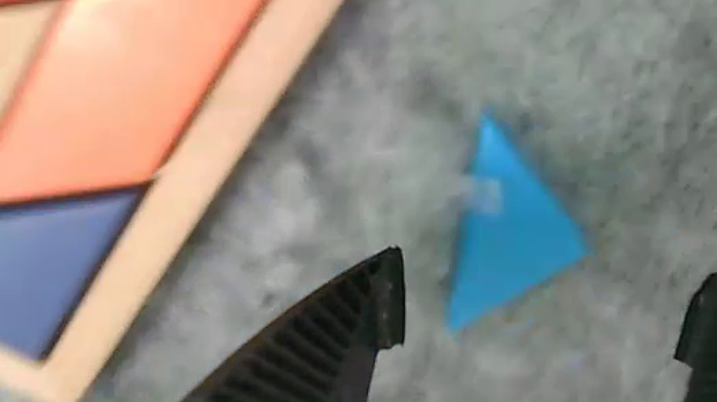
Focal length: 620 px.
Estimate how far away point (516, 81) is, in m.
0.118
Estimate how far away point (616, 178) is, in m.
0.126
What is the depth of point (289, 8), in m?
0.102
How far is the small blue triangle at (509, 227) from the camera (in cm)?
12.4
